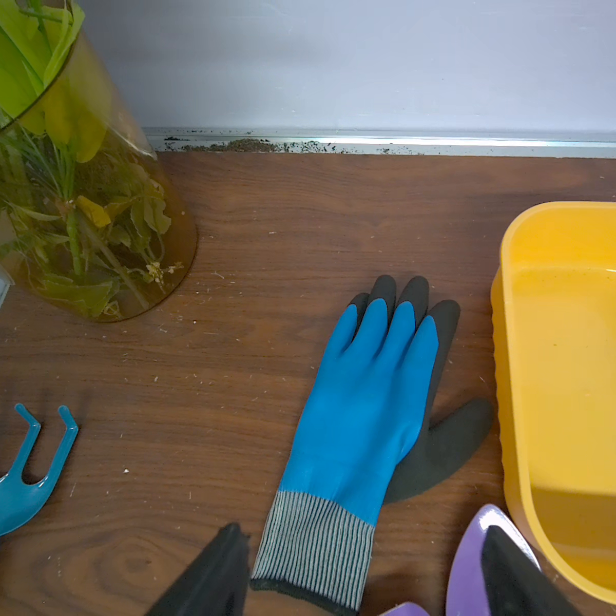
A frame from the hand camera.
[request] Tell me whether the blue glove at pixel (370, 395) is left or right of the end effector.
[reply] right
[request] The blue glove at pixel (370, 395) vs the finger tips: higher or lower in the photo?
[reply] higher
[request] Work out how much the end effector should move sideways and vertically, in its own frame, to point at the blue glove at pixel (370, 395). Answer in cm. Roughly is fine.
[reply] right: 1 cm / down: 8 cm
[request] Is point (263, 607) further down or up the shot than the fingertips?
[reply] down
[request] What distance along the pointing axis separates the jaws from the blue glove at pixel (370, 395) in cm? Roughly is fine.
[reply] about 16 cm
